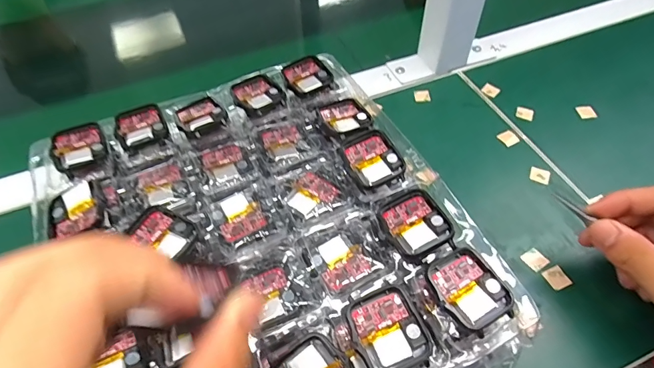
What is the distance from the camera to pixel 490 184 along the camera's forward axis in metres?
0.34

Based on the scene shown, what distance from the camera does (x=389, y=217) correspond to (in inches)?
10.16

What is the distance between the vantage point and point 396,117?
40.1 centimetres

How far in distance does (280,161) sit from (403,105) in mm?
167

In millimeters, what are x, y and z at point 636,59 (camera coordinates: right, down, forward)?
(324, -130, 420)

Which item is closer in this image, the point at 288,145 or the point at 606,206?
the point at 606,206

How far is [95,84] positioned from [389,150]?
1100mm

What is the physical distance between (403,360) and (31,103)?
119.7cm

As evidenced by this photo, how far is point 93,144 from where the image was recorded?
0.31 m

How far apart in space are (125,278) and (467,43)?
1.319ft

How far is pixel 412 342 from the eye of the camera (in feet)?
0.70

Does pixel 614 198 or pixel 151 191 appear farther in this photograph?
pixel 151 191

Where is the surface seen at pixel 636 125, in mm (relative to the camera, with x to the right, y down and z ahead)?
(320, -61, 414)

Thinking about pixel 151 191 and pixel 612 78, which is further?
pixel 612 78

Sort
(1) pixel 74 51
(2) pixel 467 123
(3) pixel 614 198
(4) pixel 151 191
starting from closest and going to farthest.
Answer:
(3) pixel 614 198, (4) pixel 151 191, (2) pixel 467 123, (1) pixel 74 51

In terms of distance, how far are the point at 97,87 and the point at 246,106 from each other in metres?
1.00

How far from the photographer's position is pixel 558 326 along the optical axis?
27.4 cm

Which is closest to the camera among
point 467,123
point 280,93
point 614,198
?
point 614,198

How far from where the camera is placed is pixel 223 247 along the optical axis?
26.1 cm

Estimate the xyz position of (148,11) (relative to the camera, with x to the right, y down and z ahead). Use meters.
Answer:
(-0.488, -0.471, 1.095)

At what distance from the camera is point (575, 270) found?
11.53 inches

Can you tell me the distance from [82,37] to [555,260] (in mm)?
1234

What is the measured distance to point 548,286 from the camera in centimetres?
29.0
